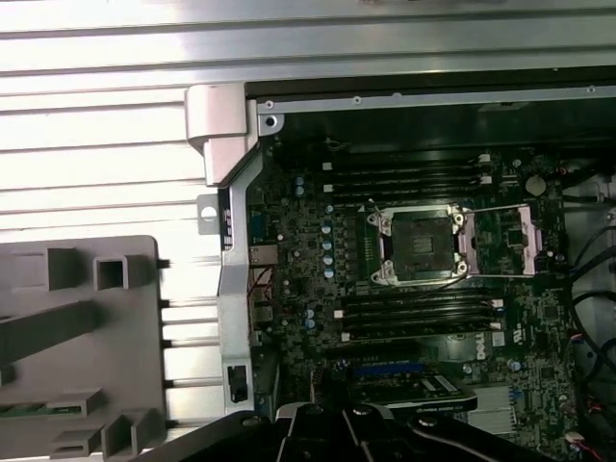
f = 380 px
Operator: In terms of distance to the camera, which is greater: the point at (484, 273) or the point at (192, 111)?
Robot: point at (484, 273)
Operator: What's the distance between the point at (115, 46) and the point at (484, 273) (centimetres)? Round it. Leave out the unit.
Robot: 43
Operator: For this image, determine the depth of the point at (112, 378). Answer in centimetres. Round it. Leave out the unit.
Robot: 37
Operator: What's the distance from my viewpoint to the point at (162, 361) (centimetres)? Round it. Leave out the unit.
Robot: 37
